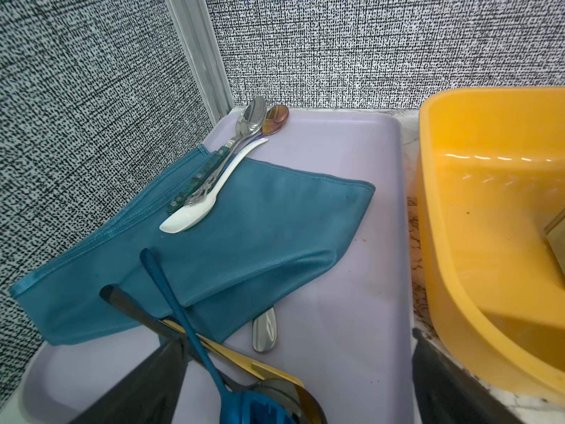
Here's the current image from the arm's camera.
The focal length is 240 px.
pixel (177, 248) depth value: 0.228 m
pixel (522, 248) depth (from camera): 0.187 m
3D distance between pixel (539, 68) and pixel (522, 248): 0.303 m
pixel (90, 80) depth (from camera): 0.283 m
